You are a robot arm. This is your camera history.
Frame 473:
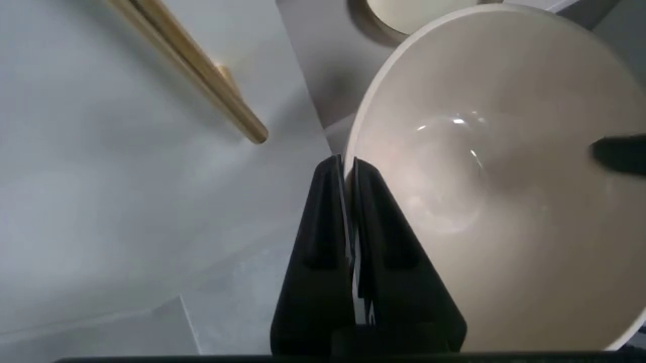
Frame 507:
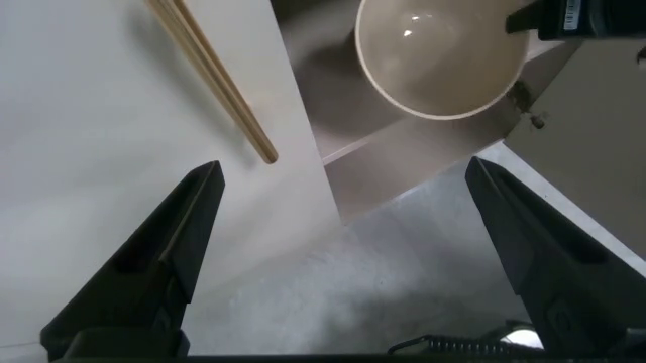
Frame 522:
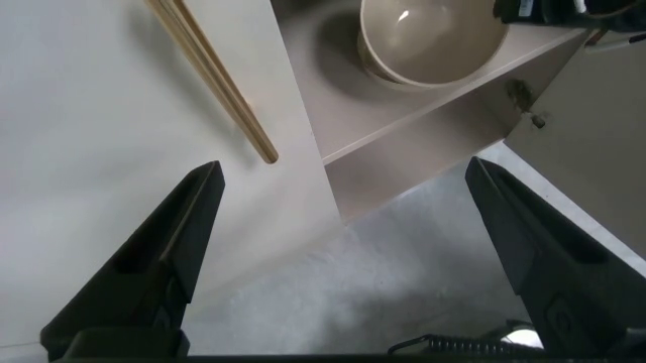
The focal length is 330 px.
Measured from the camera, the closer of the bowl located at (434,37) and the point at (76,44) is the point at (76,44).
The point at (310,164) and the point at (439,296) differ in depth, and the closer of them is the point at (310,164).
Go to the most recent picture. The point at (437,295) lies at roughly 73.8 centimetres from the camera.
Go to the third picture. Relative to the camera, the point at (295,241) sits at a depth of 60.4 centimetres.
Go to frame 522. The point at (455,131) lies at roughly 74.5 centimetres from the camera.
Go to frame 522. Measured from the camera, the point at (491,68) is 41.3 centimetres away.
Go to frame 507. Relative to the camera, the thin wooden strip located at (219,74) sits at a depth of 15.8 centimetres.
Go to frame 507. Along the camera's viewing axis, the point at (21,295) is 29.9 centimetres out.
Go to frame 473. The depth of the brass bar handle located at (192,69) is 12.5 centimetres.
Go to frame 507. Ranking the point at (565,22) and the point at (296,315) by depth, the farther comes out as the point at (296,315).
